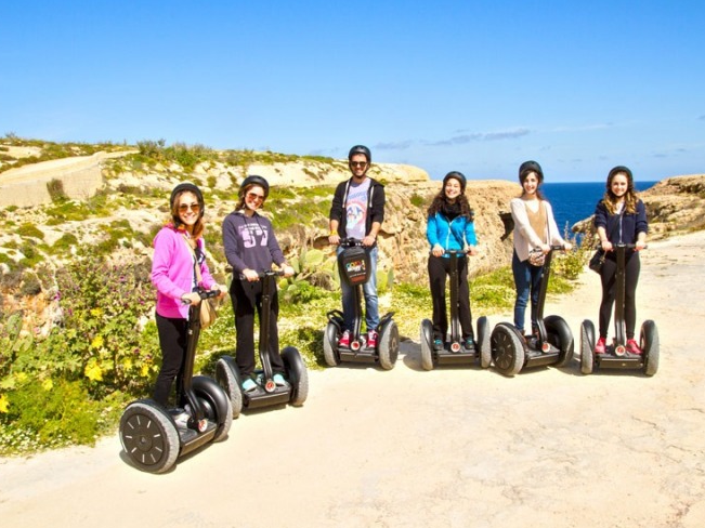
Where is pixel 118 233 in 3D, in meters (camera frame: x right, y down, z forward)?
(-3.65, -0.48, 9.16)

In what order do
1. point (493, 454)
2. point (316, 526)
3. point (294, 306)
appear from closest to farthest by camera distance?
1. point (316, 526)
2. point (493, 454)
3. point (294, 306)

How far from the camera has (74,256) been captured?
801 cm

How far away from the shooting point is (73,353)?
5.62 meters

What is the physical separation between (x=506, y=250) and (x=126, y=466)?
1252cm

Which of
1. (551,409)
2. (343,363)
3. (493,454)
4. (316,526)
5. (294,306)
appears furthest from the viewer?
(294,306)

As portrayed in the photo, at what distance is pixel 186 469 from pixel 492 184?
12.8 metres

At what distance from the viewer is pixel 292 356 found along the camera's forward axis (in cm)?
579

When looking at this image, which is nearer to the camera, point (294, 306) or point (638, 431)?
point (638, 431)

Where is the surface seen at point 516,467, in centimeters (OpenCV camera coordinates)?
(126, 157, 442)

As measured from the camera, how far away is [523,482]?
13.8 feet

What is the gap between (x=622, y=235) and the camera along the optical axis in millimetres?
6317

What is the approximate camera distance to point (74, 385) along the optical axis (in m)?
5.51

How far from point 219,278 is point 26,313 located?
3228mm

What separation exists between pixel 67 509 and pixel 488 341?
4.43m

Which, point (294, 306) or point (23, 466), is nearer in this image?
point (23, 466)

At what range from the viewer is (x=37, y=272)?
752 cm

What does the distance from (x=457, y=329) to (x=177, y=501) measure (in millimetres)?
3700

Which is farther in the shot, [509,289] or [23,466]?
[509,289]

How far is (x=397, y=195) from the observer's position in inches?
562

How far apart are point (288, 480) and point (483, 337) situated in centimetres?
307

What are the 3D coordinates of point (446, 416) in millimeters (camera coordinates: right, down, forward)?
(895, 1444, 5480)

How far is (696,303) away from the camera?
9.56 m
